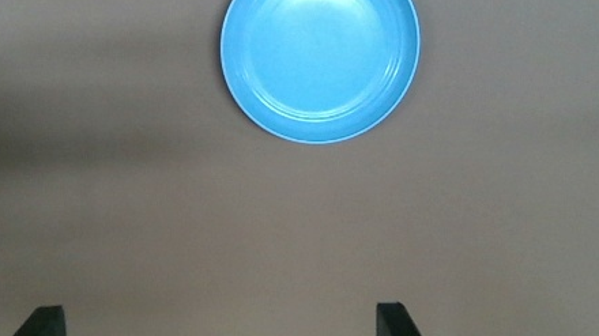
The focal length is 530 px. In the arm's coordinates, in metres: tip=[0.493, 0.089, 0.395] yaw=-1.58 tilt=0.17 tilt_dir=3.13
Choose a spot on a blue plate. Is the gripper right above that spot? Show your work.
Blue plate: at (321, 44)
Where the gripper would land: (242, 71)
Error right in the picture: about 0.081 m
Error up in the picture: about 0.026 m
Picture right, in the arm's axes = (cos(yaw), sin(yaw)) = (cos(-1.58), sin(-1.58)) = (-0.009, -1.000)
Picture up, in the arm's axes = (-sin(yaw), cos(yaw)) = (1.000, -0.009)
Move = error right * picture right + error up * picture up = 0.081 * (-0.009, -1.000) + 0.026 * (1.000, -0.009) = (0.025, -0.081) m
New position = tip + move = (0.493, 0.089) + (0.025, -0.081) = (0.518, 0.008) m
Length of the move = sqrt(0.025^2 + (-0.081)^2) = 0.085 m
Lined up (within 0.02 m)? 0.085 >= 0.02, so no
